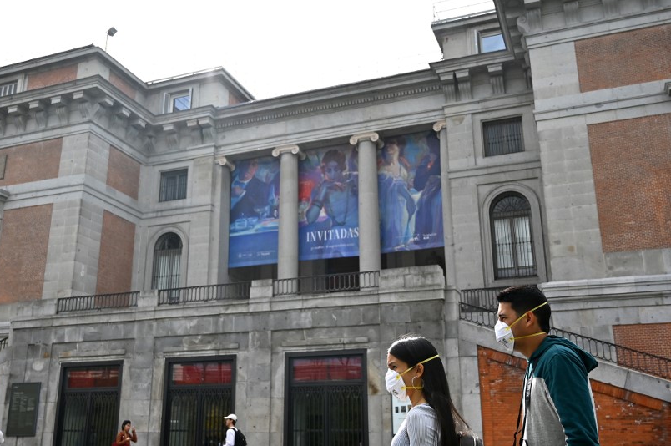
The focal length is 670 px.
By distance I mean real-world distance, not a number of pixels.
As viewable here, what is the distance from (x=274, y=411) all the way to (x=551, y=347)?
15.1 m

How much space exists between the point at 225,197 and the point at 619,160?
53.9 ft

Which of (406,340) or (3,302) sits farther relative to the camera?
(3,302)

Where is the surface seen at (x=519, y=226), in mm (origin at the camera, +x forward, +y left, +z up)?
(24417, -6654, -141)

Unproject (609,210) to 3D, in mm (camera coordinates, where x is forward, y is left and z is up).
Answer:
(20054, -8101, 378)

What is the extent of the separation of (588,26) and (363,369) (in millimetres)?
13275

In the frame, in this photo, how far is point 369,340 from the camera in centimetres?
1755

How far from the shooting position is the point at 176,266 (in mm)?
29200

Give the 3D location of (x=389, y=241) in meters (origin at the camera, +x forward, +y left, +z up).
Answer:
(26.52, -2.13, -0.75)

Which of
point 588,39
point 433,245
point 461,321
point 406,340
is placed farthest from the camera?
point 433,245

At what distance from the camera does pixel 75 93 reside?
27097 millimetres

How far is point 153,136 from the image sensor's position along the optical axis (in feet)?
101

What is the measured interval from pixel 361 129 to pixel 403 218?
4.26 meters

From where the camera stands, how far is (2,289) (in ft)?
86.7

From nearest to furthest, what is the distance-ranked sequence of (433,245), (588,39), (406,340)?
(406,340) < (588,39) < (433,245)

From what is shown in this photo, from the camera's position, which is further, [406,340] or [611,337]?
[611,337]

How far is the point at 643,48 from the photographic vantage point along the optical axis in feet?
69.3

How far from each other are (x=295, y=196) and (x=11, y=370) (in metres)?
12.8

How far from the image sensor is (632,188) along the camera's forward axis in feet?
65.7

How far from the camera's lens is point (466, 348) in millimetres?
16556

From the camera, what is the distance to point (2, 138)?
2874 cm

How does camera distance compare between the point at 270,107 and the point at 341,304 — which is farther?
the point at 270,107

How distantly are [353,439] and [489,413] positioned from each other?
3.52 meters
